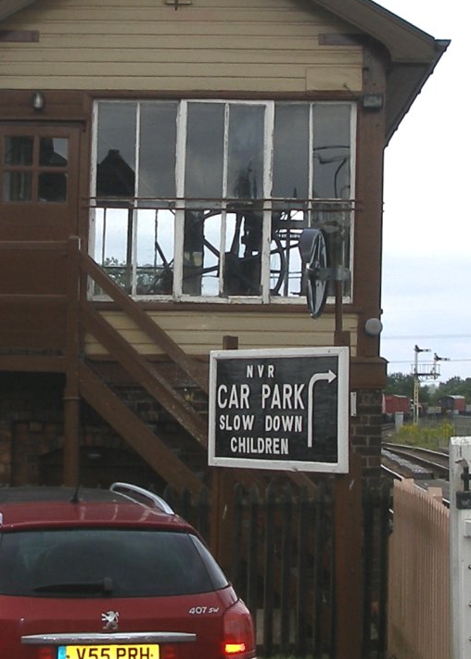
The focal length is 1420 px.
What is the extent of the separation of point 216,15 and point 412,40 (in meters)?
2.02

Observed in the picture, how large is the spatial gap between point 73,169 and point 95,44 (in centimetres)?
132

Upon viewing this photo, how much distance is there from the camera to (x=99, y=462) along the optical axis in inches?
575

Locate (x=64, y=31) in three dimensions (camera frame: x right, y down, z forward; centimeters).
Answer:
(-177, -307, 1450)

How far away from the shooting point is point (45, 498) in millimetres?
7716

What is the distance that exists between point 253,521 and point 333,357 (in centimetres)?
225

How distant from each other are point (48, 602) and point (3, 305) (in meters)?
7.74

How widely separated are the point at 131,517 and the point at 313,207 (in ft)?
25.4

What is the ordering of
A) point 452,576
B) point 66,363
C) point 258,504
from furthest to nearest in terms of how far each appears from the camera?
point 66,363, point 258,504, point 452,576

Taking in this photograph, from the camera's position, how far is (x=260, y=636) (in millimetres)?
10951

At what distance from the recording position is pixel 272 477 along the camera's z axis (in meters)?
11.8

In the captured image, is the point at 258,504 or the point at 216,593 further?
the point at 258,504

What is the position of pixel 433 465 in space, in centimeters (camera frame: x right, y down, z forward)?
(553, 380, 4019)

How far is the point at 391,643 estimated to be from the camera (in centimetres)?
1109

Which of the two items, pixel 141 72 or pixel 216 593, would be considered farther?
pixel 141 72

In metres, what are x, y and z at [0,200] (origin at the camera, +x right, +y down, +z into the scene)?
(-2.40, -1.31, 14.39)

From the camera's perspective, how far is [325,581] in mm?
12737

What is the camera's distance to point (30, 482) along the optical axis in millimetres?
14532

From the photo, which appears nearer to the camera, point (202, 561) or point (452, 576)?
point (202, 561)

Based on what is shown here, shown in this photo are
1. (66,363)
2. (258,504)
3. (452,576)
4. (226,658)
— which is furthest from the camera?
(66,363)

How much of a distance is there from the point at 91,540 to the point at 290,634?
463 cm

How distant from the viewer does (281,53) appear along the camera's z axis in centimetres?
1450

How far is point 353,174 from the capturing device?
1444cm
